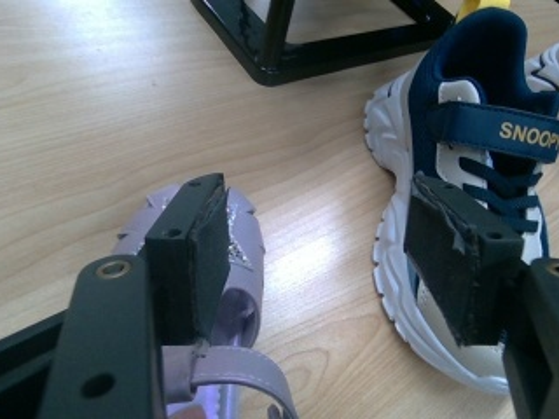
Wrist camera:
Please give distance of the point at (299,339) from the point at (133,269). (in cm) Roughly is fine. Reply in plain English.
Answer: Somewhere around 13 cm.
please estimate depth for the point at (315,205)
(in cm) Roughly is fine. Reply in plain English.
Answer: That's 24 cm.
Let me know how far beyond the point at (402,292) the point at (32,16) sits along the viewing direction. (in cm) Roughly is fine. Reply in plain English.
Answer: About 8 cm.
